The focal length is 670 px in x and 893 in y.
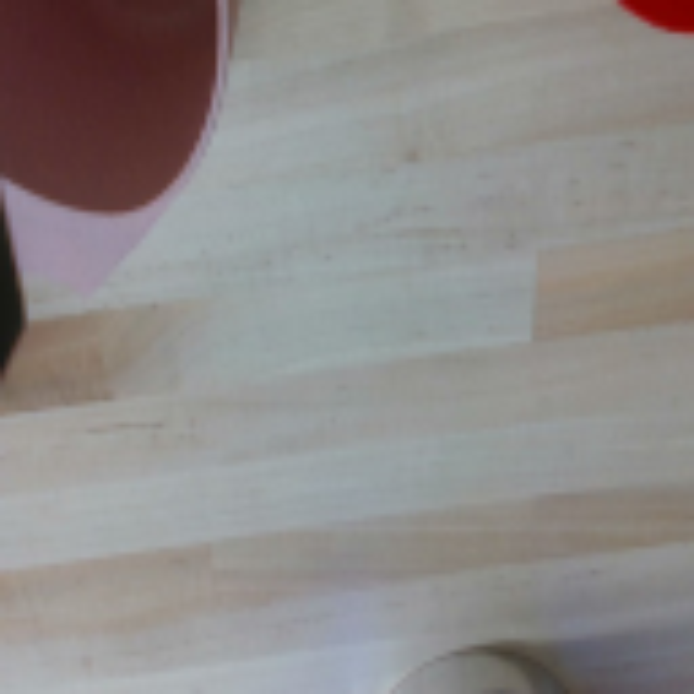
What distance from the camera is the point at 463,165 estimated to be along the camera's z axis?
0.275m

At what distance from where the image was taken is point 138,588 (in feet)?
1.182

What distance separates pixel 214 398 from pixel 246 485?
41 millimetres

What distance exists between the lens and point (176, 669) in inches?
15.19

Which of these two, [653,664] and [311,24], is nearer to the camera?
[311,24]

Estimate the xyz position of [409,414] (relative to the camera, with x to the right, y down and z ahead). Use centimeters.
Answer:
(3.0, 2.5, 32.2)

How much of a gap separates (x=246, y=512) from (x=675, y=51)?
24.6 centimetres

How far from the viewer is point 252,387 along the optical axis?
0.314m

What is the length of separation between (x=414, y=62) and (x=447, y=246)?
6.1cm

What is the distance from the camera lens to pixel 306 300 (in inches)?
11.69

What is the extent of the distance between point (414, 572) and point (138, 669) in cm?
16.4

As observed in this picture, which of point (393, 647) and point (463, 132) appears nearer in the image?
point (463, 132)

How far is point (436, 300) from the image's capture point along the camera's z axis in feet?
0.980

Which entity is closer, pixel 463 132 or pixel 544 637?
pixel 463 132

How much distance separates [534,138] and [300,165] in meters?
0.094

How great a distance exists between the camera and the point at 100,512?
1.112 feet

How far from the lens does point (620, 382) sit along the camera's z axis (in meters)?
0.317

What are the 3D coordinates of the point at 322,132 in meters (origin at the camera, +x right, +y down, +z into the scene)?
(-0.010, -0.064, 0.268)

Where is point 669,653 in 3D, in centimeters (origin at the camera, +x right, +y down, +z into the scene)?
(18.8, 13.5, 39.5)

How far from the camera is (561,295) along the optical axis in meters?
0.299

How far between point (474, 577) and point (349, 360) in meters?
0.125
